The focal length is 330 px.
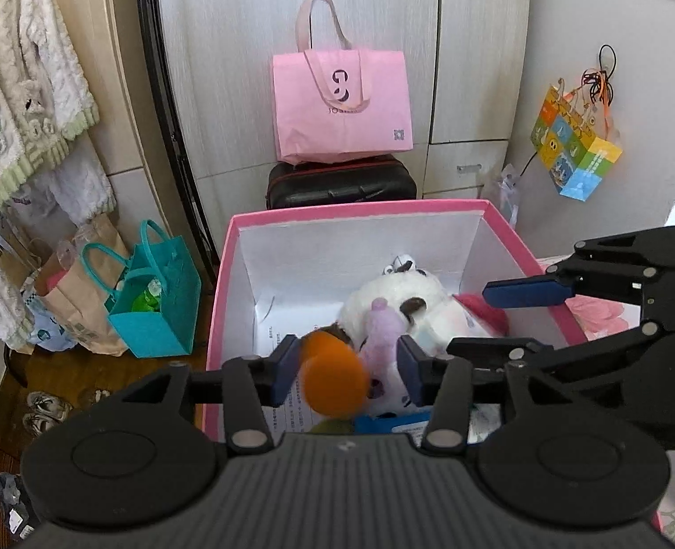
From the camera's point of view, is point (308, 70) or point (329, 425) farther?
point (308, 70)

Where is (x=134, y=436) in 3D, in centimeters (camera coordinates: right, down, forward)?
(-4.3, 3.4, 5.4)

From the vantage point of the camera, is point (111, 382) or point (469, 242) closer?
point (469, 242)

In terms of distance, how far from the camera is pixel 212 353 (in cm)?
15.2

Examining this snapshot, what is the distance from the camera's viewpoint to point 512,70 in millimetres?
811

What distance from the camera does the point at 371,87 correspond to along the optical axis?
0.679 meters

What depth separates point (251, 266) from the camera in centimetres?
26.5

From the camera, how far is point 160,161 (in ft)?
3.028

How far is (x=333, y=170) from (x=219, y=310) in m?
0.647

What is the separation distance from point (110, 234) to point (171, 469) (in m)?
1.011

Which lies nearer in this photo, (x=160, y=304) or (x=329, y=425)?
(x=329, y=425)

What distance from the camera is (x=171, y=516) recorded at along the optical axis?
38mm

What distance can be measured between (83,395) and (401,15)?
4.943 ft

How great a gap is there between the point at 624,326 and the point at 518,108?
0.948 metres

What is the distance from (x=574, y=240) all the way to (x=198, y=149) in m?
1.099

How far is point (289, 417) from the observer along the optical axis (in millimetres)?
229

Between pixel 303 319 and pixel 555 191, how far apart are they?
95.1cm

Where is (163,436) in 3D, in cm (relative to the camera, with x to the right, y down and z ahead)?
(-3.6, 3.4, 5.6)

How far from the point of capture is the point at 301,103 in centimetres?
66.8

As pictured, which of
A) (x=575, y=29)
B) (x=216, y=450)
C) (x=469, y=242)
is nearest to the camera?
(x=216, y=450)

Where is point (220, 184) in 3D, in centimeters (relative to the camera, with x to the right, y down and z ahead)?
(-32.7, -24.8, 86.4)

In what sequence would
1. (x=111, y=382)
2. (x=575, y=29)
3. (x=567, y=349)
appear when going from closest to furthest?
(x=567, y=349), (x=575, y=29), (x=111, y=382)

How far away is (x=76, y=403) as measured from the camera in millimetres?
809
